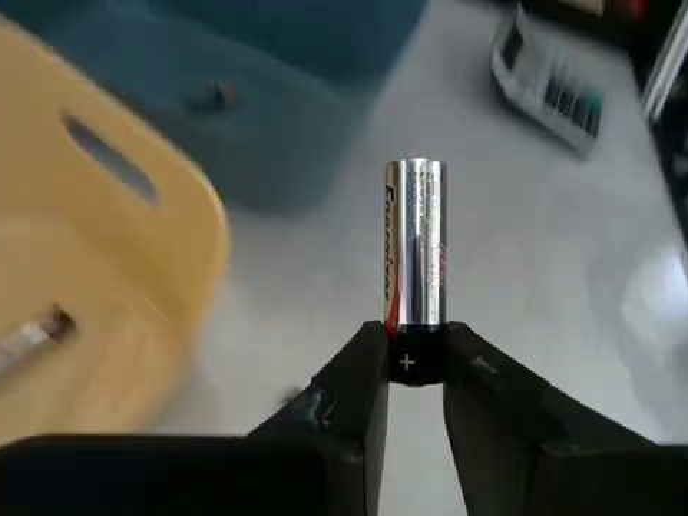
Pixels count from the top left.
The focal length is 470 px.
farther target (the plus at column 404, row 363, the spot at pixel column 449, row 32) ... The spot at pixel column 449, row 32.
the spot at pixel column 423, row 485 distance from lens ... 26.3 cm.
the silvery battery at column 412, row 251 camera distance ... 11.0 cm.
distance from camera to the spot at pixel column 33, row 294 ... 26.5 cm.
